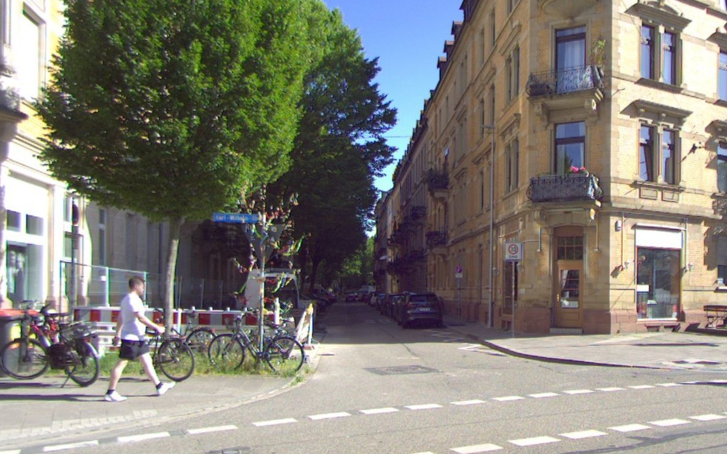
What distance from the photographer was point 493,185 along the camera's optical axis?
28017 millimetres

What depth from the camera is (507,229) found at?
2547 centimetres

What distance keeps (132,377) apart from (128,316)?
0.87m

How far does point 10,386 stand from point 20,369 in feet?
5.02

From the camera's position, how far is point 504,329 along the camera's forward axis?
20.4 m

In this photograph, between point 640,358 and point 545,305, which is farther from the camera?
point 545,305

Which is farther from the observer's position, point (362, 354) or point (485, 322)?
point (485, 322)

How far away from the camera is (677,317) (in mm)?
22466

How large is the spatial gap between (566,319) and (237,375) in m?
14.4

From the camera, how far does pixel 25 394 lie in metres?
8.55

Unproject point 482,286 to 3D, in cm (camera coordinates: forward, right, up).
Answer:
(3029, 583, -280)

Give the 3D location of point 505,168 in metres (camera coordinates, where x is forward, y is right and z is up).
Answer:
(26.78, 6.13, 2.39)

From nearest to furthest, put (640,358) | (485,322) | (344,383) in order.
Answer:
1. (344,383)
2. (640,358)
3. (485,322)

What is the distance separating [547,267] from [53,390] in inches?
686

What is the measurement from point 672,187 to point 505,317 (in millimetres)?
7976

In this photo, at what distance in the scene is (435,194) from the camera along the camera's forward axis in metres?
46.9

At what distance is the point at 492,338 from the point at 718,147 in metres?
13.8

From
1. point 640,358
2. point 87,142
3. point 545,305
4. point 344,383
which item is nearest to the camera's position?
point 344,383

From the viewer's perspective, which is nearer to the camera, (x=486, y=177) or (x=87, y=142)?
(x=87, y=142)

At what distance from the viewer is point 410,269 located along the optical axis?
62493 millimetres

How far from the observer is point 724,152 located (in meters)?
25.1

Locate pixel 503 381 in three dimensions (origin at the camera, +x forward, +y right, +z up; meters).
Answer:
(9.47, 2.17, -2.30)

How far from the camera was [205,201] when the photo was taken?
14.1m
